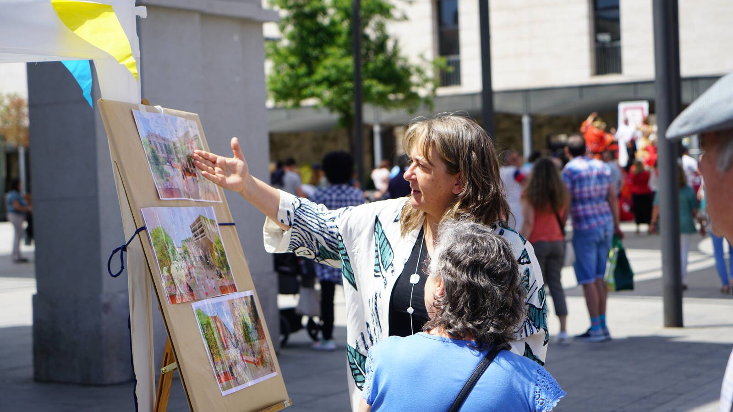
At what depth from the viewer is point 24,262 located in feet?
57.8

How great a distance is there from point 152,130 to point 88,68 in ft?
2.58

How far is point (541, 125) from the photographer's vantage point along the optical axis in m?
32.4

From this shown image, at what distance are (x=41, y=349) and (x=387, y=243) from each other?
4.67m

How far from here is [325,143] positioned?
1453 inches

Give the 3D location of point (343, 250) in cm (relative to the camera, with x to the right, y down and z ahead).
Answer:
(-9, 17, 319)

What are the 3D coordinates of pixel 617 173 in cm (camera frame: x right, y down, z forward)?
(439, -56, 1448)

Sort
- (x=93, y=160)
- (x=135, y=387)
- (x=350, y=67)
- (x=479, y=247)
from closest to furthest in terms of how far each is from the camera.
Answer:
(x=479, y=247), (x=135, y=387), (x=93, y=160), (x=350, y=67)

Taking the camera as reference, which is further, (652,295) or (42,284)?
(652,295)

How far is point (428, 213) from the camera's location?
3025mm

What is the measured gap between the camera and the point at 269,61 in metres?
28.8

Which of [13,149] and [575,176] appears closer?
[575,176]

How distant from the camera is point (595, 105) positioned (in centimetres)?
2955

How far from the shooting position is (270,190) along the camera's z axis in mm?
3232

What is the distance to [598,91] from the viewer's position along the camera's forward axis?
2792 cm

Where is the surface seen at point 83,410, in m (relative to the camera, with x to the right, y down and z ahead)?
(-1.97, 1.43, 5.77)

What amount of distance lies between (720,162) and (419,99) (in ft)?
80.6

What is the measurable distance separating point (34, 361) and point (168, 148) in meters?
3.96

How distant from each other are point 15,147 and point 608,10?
25.3m

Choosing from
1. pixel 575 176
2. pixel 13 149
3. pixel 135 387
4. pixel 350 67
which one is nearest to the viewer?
pixel 135 387

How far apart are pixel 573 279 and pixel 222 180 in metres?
10.6

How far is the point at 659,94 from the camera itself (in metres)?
8.77

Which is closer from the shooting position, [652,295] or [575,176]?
[575,176]
